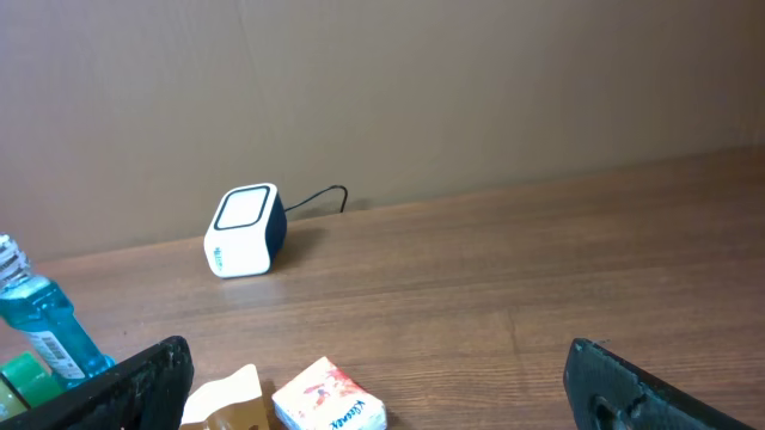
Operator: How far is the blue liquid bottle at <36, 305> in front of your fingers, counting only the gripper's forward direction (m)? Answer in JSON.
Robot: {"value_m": 0.175}
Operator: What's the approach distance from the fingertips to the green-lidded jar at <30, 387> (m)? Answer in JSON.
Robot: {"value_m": 0.162}
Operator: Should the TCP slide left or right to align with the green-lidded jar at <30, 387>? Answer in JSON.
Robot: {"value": "left"}
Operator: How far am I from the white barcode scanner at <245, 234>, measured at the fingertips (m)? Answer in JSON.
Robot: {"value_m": 0.443}
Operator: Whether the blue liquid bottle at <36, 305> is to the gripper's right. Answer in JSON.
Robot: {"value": false}
